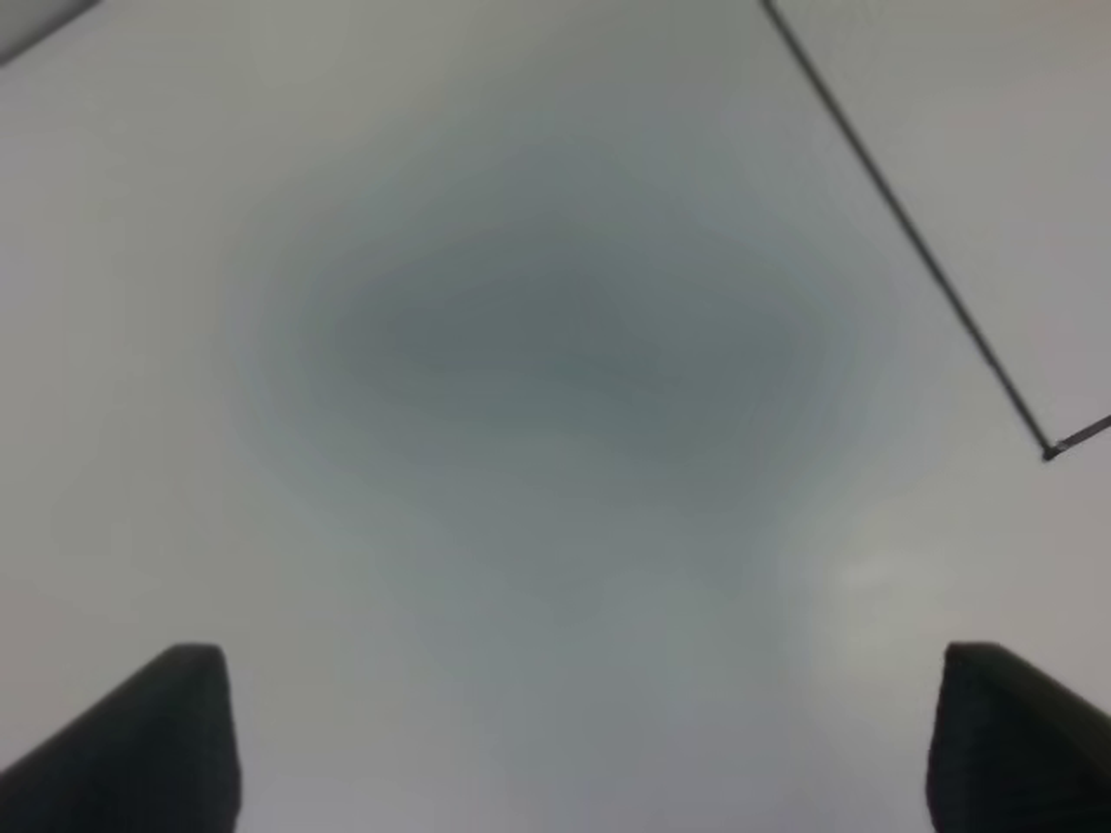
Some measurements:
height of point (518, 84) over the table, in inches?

Approx. 0.0 inches

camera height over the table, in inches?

Approx. 12.1 inches

